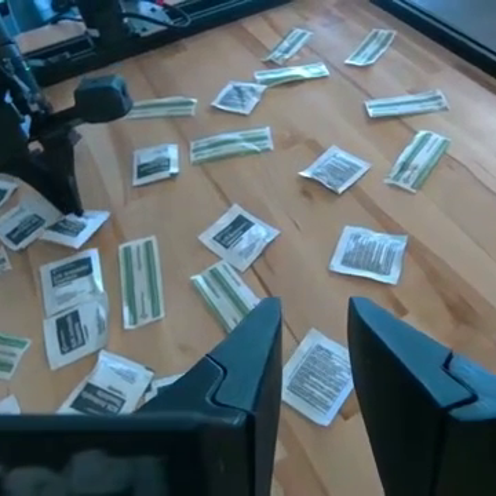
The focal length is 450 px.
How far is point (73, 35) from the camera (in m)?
0.668
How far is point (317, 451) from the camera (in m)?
0.291
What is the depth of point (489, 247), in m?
0.375
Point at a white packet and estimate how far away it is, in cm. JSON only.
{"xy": [239, 234], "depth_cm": 40.9}
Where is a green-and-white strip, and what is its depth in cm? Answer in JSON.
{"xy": [419, 157], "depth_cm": 45.0}
